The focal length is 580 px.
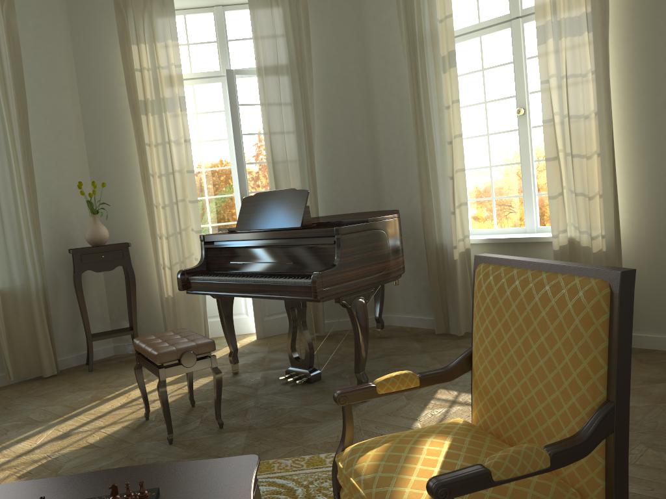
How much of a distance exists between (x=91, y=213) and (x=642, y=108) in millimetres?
4650

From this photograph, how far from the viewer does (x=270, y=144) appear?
5.45 m

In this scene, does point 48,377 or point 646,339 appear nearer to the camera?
point 646,339

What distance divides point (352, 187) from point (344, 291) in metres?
2.38

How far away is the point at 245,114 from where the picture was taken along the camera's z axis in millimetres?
5737

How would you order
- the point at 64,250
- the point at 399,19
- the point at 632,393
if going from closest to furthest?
1. the point at 632,393
2. the point at 399,19
3. the point at 64,250

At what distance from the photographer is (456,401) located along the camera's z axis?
3.61m

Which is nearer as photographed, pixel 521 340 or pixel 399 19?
pixel 521 340

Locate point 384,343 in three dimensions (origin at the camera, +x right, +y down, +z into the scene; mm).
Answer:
(459, 844, 5182)

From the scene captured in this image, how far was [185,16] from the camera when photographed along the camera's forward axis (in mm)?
5864

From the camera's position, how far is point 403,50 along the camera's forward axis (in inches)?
203

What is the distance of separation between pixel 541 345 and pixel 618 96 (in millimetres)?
3273

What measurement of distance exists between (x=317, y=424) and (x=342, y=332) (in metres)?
2.33

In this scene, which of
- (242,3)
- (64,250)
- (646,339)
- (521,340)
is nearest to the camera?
(521,340)

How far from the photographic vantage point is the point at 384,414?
138 inches

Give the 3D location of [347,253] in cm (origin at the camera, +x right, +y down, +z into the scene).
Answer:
(9, 3, 359)

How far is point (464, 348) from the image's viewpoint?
187 inches

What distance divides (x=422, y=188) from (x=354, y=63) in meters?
1.50

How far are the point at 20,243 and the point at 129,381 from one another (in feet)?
5.05

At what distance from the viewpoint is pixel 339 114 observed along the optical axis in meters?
5.70

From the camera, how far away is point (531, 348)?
1.66m

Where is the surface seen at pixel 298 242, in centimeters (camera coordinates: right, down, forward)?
(-22, -4, 380)

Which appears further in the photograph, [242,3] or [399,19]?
[242,3]
